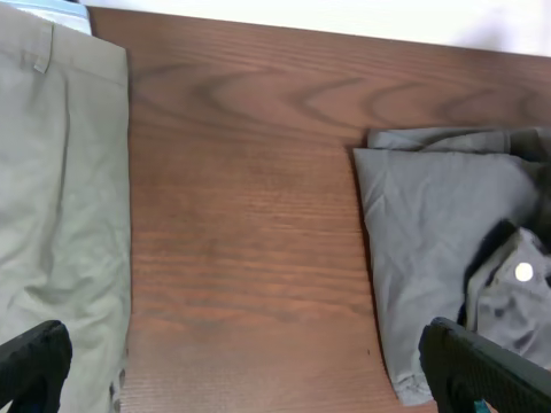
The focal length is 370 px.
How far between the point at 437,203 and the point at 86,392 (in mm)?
397

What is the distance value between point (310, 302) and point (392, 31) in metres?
0.368

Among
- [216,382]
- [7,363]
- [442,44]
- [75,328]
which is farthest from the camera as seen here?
[442,44]

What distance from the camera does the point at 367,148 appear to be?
45.6 centimetres

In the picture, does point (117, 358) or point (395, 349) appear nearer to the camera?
point (117, 358)

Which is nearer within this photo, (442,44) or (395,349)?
(395,349)

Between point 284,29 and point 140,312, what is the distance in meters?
0.374

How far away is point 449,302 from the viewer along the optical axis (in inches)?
16.49

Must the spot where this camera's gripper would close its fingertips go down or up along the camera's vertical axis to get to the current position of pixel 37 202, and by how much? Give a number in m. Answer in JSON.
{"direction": "up", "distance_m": 0.037}

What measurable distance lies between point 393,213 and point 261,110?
0.625 ft

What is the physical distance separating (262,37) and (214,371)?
0.382 meters

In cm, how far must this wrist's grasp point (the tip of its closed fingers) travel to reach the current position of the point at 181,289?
27.6

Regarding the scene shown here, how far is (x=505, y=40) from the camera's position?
0.546 meters

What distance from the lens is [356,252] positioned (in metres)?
0.416

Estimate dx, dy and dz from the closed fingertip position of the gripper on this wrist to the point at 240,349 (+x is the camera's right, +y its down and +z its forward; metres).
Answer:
(-0.026, 0.103, 0.260)

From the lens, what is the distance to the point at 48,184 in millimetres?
310

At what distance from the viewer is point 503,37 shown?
1.761 ft

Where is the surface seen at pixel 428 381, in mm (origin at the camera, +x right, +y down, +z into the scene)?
(38, 44, 96)

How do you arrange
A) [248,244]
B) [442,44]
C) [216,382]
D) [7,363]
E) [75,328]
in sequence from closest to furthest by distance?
[7,363] < [75,328] < [216,382] < [248,244] < [442,44]

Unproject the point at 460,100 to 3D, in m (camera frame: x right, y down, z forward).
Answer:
(0.249, -0.143, 0.520)

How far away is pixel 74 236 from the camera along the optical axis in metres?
0.316

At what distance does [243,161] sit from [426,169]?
8.24 inches

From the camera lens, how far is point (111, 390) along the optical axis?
0.300m

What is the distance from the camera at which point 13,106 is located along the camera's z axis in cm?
31.3

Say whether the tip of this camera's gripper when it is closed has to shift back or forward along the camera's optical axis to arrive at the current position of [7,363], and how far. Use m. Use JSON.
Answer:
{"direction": "back", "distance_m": 0.028}

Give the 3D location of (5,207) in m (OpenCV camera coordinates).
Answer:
(-0.223, 0.000, 0.290)

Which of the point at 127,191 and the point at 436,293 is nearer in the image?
the point at 127,191
